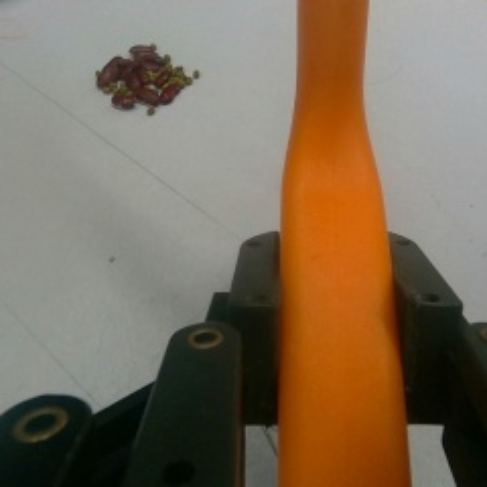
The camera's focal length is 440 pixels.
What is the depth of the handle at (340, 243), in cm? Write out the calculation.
Actual span ≈ 2.3 cm
Endpoints: (281, 243), (388, 243)
Span in pixels = 388 − 281 = 107 px
Depth = focal length × actual span ÷ span in pixels = 440 × 2.3 ÷ 107 = 9.5 cm
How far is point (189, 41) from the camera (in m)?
0.300
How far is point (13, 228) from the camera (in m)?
0.211
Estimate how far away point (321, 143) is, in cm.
11.0
